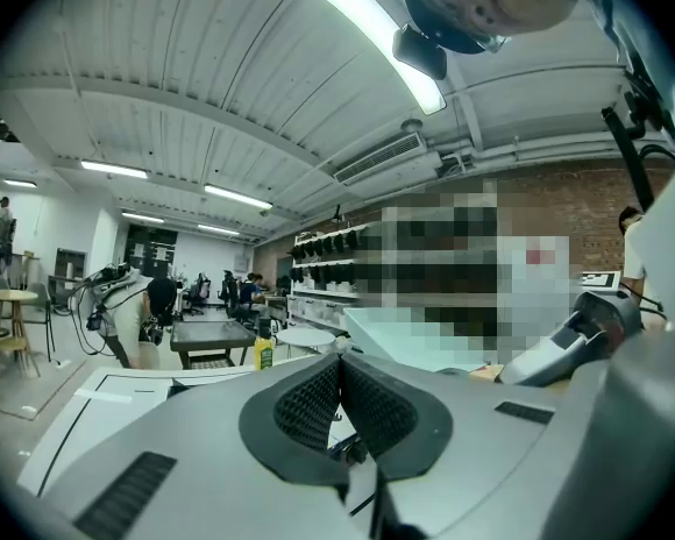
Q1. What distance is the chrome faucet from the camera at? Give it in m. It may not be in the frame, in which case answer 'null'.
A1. null

